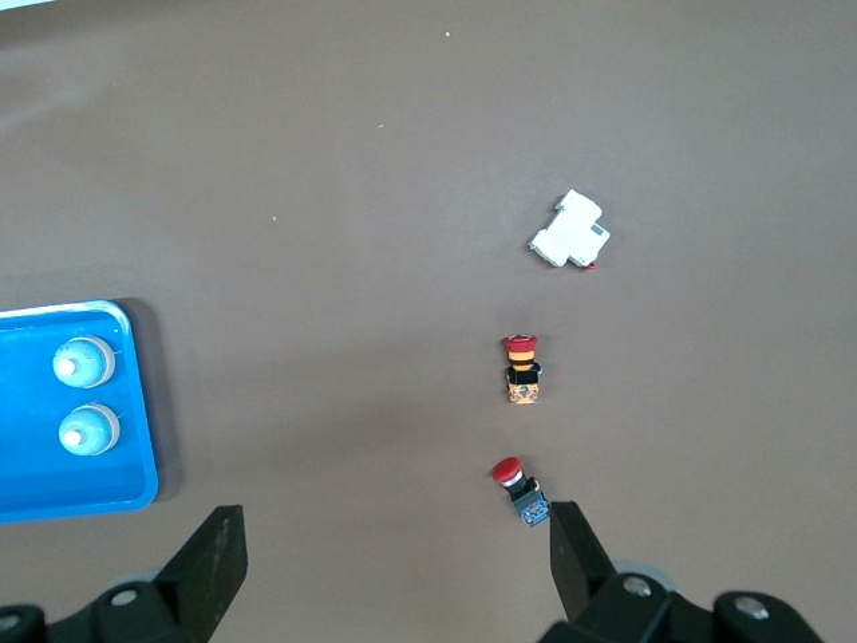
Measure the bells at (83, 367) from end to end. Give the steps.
True size ≈ 6.1 cm
Edges: (83, 336), (83, 387)
Size in the image = 387 − 336 = 51 px
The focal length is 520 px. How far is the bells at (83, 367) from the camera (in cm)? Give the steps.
Distance = focal length × true size / size in the image = 520 × 6.1 / 51 = 62.2 cm
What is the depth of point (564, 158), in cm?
59.9
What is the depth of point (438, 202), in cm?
61.2
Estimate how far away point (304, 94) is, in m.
0.605
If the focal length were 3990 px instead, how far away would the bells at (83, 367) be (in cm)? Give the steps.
Distance = focal length × true size / size in the image = 3990 × 6.1 / 51 = 477.2 cm
